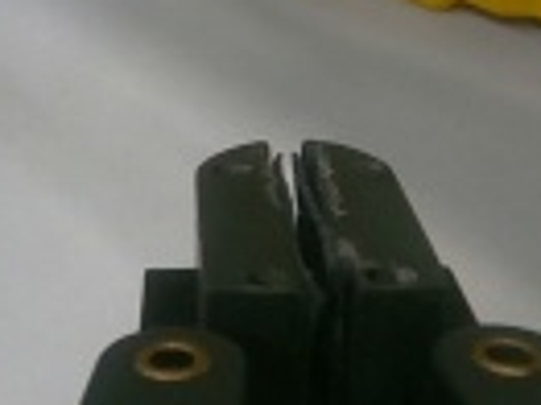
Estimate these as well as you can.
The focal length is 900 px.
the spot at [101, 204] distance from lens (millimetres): 262
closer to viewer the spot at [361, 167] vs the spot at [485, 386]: spot at [485, 386]
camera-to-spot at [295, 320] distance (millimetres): 84
